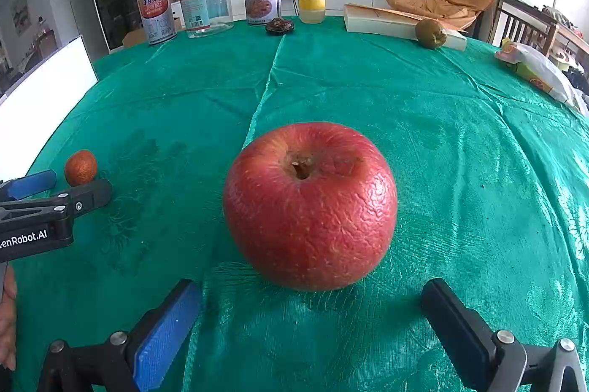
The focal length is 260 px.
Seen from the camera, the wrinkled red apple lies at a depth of 77 millimeters.
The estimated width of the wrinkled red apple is 60 millimeters.
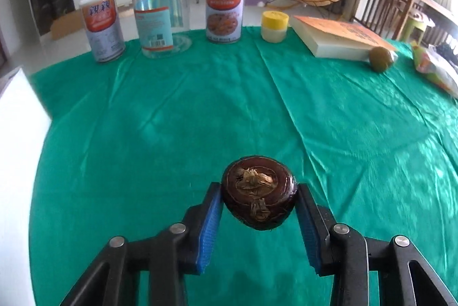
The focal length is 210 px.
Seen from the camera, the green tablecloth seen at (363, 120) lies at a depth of 245 millimeters.
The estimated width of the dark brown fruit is 42 millimeters.
